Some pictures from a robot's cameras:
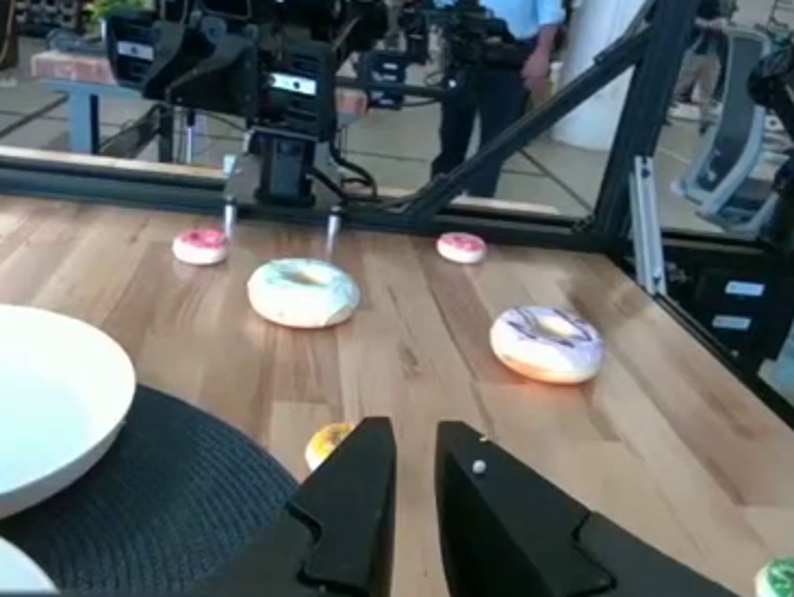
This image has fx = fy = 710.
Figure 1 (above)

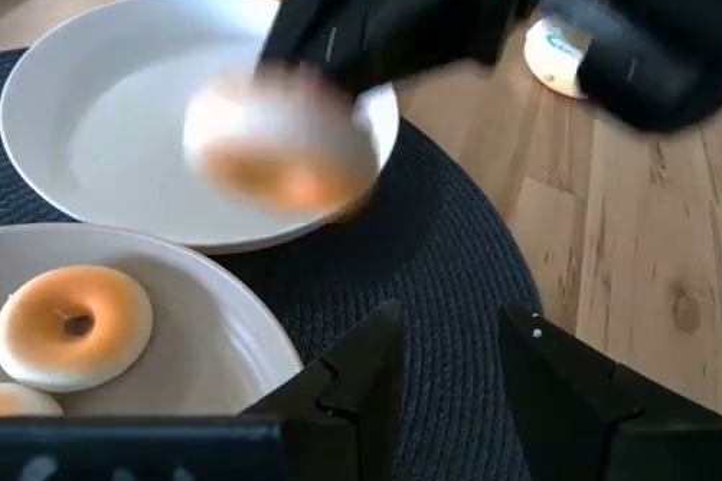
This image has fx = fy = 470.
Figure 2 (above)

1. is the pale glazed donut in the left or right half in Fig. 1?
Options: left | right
right
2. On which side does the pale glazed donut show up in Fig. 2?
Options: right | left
left
